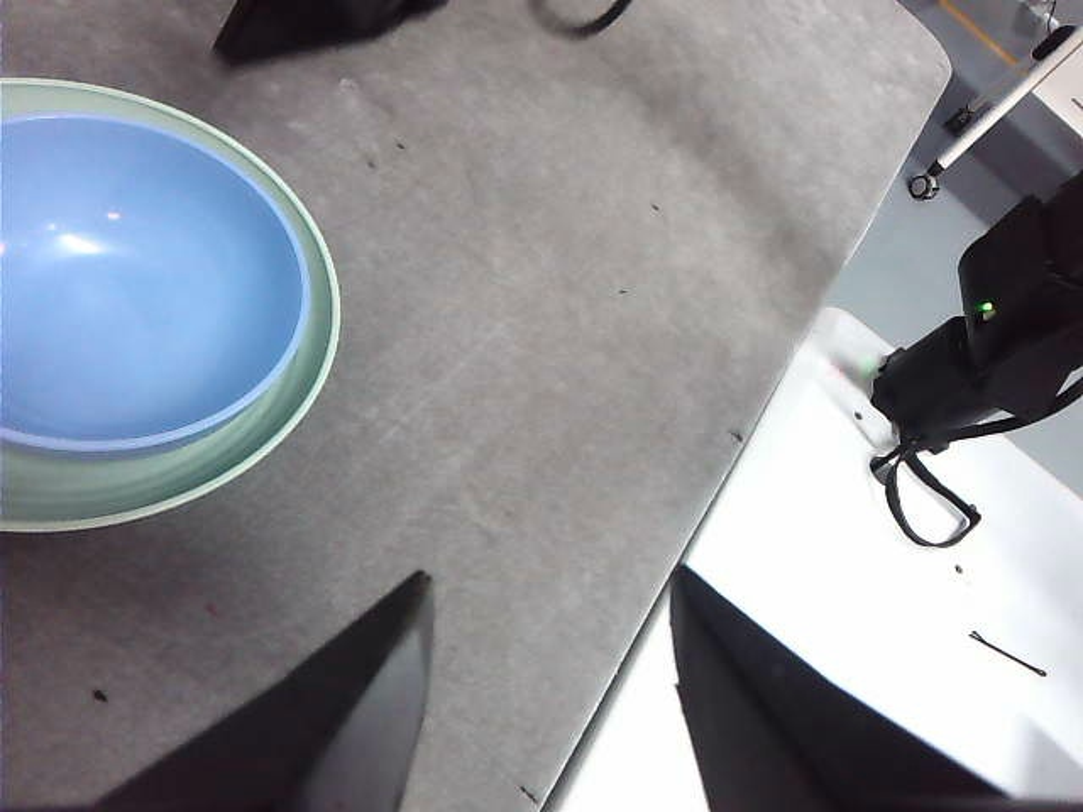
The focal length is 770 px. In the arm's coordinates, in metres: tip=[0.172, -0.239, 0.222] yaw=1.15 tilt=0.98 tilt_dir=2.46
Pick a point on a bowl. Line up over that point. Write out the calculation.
Bowl: at (136, 278)
Spot straight below the gripper: (362, 772)
Gap right in the image ≈ -0.119 m
Gap up in the image ≈ 0.176 m
Image right, in the arm's axes = (cos(yaw), sin(yaw)) = (cos(1.15), sin(1.15)) = (0.408, 0.913)
Image up, in the arm's axes = (-sin(yaw), cos(yaw)) = (-0.913, 0.408)
Move = gap right × image right + gap up × image up = -0.119 × (0.408, 0.913) + 0.176 × (-0.913, 0.408) = (-0.209, -0.037) m
Goal = tip + move = (0.172, -0.239) + (-0.209, -0.037) = (-0.037, -0.276) m
Length of the move = √((-0.209)² + (-0.037)²) = 0.212 m
Lined up before moving (within 0.02 m)? 0.212 ≥ 0.02, so no
